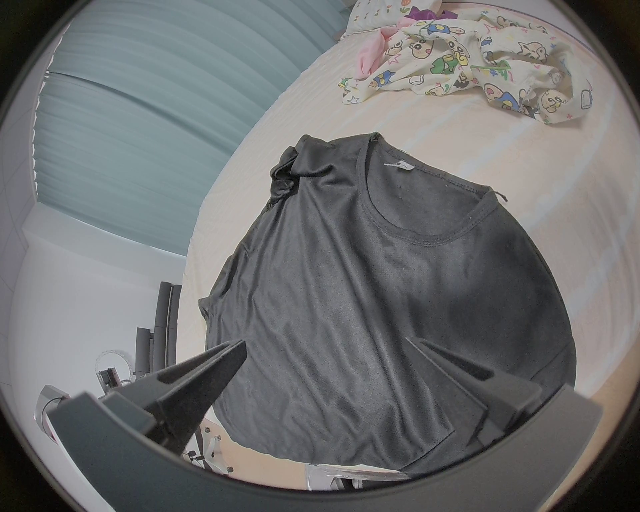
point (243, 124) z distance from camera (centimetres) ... 113.3
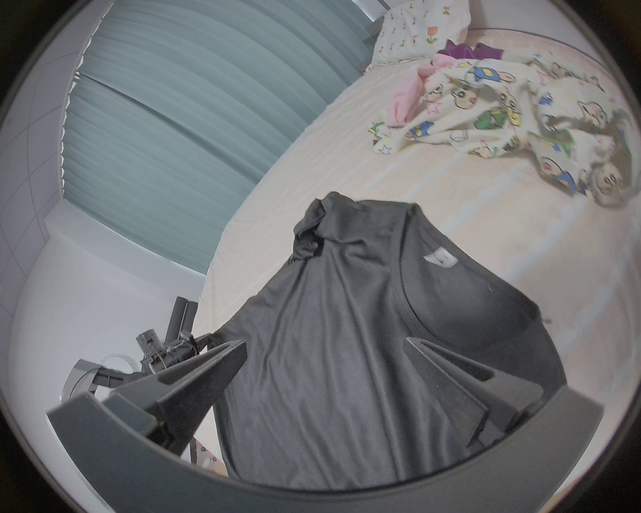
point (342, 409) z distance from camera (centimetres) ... 15.3
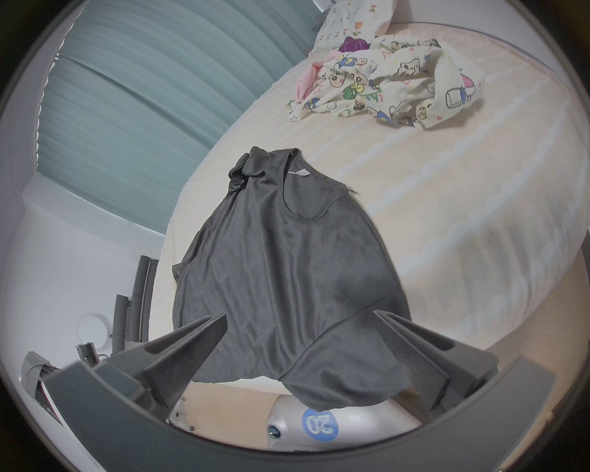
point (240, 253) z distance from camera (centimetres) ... 29.6
